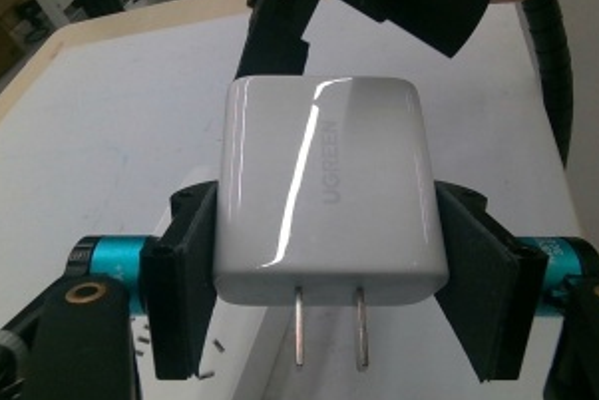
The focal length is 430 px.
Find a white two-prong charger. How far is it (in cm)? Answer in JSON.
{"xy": [325, 186], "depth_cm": 8.3}
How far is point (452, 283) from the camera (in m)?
0.080
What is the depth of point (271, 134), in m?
0.089
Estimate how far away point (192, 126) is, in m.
0.357
